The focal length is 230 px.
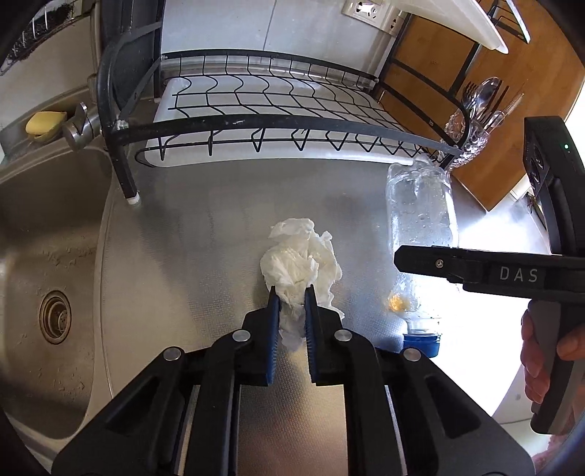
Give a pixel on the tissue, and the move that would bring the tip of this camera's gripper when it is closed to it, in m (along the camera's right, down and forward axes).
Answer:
(300, 259), offset (0.004, -0.021, -0.005)

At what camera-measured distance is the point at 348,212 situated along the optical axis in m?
0.20

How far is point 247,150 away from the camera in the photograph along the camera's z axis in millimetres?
177

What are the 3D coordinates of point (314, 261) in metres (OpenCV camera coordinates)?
(0.012, 0.015, 0.127)

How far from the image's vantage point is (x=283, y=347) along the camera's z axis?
0.13 meters

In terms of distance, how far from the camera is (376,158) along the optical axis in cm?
23.3

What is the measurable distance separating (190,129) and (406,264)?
0.16 meters

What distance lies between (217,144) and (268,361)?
0.16 m

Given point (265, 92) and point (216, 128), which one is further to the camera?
point (265, 92)

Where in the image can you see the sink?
(44, 234)

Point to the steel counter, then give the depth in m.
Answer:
[190, 234], 0.154 m

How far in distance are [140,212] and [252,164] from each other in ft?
0.37

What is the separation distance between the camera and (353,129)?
0.16 meters

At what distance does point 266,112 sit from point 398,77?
11.85 inches

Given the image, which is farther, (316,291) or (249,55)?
(249,55)

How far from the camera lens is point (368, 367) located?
0.06 metres

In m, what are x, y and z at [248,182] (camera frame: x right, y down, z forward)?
(-0.040, -0.047, 0.194)

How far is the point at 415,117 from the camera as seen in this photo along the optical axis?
1.004ft

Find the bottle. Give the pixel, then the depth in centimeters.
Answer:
(420, 220), 14.3 centimeters

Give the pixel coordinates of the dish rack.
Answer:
[278, 128]

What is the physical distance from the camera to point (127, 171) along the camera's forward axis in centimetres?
13.1

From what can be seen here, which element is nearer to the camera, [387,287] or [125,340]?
[125,340]
